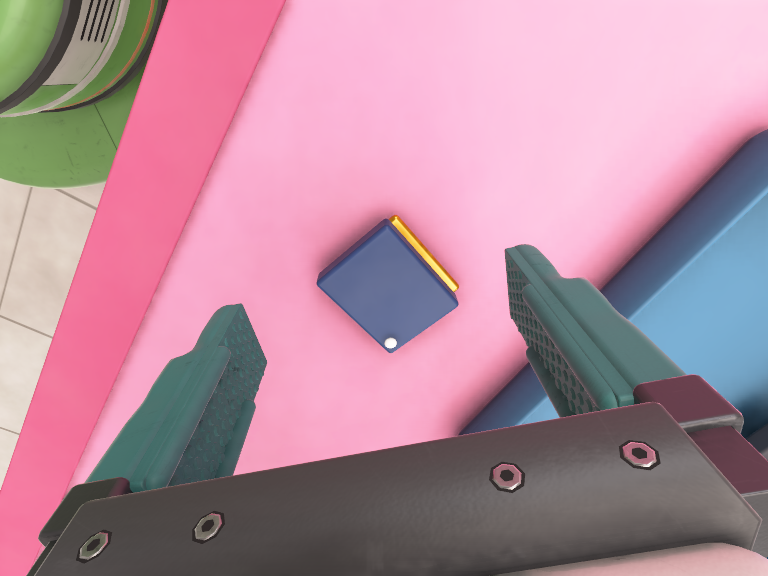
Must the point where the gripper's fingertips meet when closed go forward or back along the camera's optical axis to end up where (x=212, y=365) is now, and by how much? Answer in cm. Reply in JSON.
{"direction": "back", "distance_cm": 3.5}

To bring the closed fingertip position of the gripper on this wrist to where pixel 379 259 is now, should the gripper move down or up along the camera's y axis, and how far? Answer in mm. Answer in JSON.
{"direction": "up", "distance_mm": 20}

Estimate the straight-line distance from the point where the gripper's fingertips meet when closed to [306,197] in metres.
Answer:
0.07

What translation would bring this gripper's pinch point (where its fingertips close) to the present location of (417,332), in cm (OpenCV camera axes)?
(1.8, 1.4, 5.0)

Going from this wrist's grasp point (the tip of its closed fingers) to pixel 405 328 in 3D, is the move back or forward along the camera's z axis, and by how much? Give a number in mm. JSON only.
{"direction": "forward", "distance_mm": 48}

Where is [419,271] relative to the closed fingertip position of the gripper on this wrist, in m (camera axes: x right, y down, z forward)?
(0.018, -0.015, 0.034)

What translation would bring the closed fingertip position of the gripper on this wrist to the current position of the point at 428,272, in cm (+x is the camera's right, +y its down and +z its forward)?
(2.2, -1.5, 3.5)

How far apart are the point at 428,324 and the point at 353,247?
5.2 cm

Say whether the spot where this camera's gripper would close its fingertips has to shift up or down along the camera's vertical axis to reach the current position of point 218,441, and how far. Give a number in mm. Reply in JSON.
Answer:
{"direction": "down", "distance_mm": 35}

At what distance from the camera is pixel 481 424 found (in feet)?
0.77

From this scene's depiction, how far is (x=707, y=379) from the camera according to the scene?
0.24m

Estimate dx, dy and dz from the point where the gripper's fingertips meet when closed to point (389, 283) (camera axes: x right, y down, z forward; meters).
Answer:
(0.005, -0.010, 0.037)

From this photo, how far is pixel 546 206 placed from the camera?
0.19 meters

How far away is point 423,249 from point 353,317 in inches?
1.82

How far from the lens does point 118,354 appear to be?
21.7cm

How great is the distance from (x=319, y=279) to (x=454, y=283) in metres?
0.07

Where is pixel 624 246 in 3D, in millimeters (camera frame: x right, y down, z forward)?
(116, -20, 200)

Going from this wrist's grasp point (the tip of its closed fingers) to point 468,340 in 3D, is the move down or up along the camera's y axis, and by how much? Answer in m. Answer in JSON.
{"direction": "down", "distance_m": 0.021}

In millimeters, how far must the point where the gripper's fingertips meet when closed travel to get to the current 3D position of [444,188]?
67

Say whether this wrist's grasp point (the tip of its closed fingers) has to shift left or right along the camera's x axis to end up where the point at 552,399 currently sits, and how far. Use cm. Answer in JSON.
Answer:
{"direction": "right", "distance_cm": 4.7}
